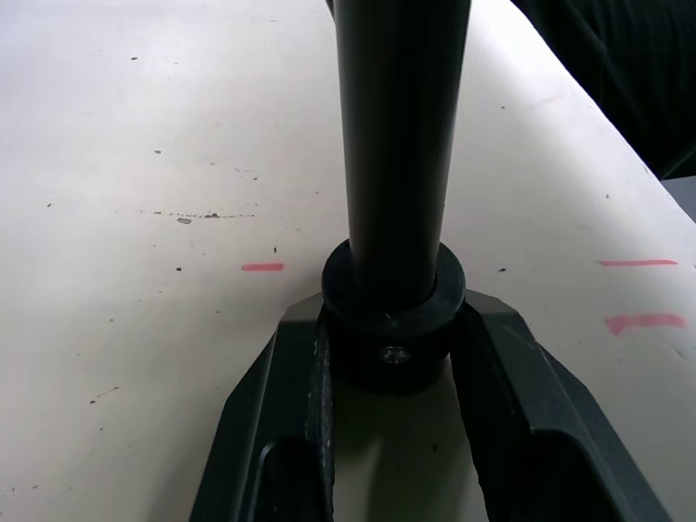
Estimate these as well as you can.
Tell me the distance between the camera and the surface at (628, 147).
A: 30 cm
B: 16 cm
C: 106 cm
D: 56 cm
B
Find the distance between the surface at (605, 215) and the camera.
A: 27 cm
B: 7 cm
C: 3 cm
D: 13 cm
D
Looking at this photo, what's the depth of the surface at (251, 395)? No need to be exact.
7 cm
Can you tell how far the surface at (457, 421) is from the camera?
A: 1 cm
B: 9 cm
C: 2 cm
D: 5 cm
B
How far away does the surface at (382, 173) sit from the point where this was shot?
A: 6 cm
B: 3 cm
A
